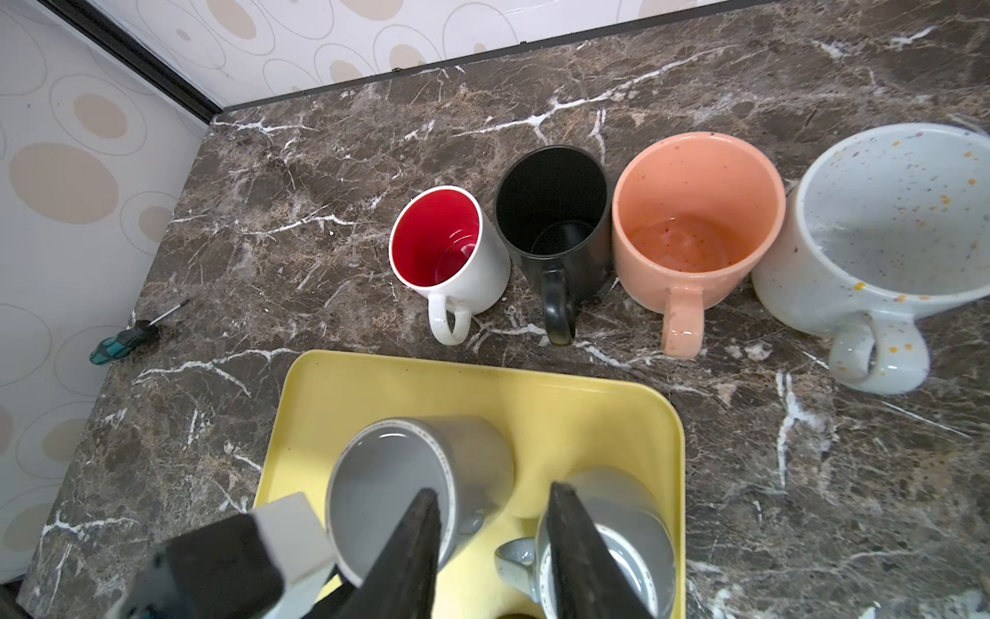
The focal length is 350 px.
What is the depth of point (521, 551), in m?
0.22
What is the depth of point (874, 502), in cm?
21.0
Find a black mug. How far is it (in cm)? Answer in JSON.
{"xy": [551, 196], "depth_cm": 28.7}
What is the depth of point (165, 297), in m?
0.51
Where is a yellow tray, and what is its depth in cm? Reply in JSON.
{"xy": [572, 422], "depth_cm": 27.5}
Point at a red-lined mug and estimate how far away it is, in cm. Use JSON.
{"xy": [448, 256], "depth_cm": 33.9}
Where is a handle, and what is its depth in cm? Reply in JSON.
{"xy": [885, 331], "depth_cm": 16.4}
